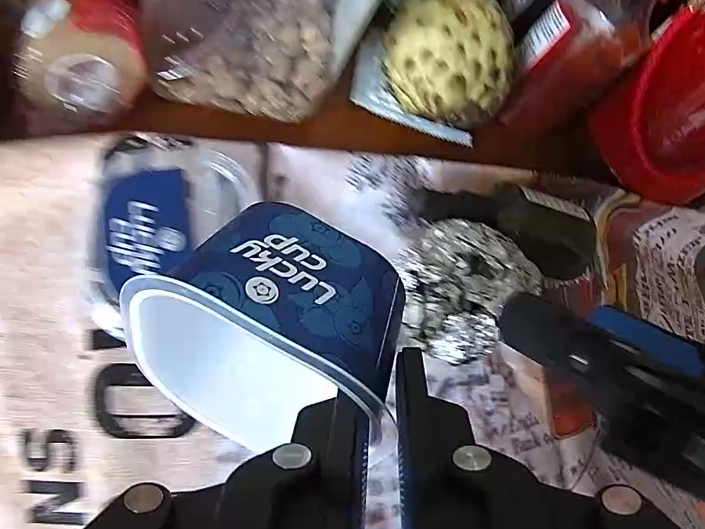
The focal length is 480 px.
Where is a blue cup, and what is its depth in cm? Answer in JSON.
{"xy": [281, 316], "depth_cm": 10.0}
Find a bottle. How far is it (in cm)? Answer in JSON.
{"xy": [594, 32], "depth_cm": 22.4}
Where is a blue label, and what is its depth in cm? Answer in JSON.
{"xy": [146, 234], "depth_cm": 15.6}
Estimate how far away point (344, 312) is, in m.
0.112
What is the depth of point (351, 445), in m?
0.086
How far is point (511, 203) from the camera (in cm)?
20.7
